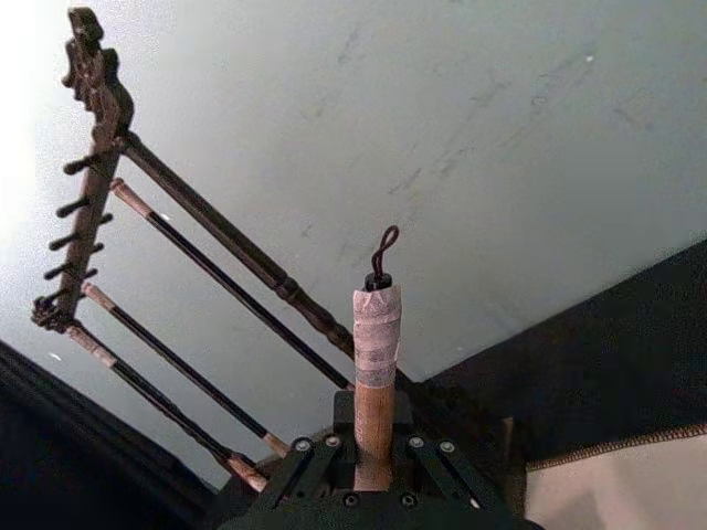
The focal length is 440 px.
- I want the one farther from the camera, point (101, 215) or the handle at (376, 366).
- point (101, 215)
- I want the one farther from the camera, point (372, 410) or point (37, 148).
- point (37, 148)
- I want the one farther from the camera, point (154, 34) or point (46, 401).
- point (46, 401)
